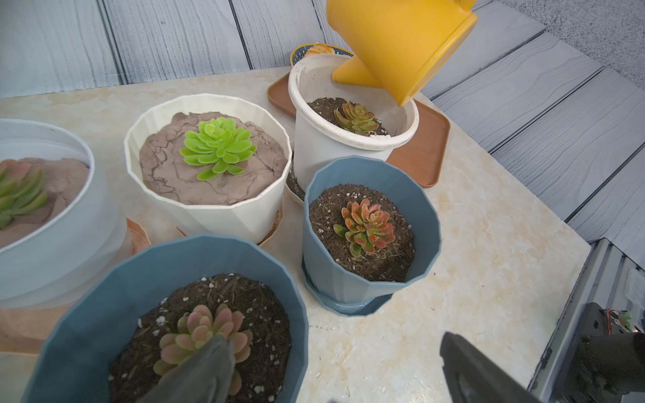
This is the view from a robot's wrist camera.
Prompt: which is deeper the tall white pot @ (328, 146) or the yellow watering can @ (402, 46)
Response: the tall white pot

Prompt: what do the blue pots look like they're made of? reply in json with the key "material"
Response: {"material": "plastic"}

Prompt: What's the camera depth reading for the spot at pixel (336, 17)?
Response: 8.7 inches

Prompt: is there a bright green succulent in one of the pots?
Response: yes, there's a bright green one in a white pot.

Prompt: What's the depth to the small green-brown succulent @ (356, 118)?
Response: 11.8 inches

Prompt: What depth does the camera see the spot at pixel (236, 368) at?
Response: 6.5 inches

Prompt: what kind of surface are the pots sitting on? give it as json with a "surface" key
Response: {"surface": "beige marble-look tabletop"}

